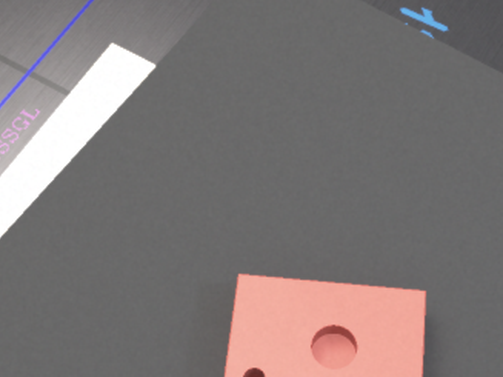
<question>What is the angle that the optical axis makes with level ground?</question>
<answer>61°</answer>
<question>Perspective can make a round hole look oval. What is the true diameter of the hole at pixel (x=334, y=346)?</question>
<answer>0.8 in</answer>
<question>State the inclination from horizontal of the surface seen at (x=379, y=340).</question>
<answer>0°</answer>
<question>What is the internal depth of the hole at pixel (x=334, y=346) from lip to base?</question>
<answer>0.4 in</answer>
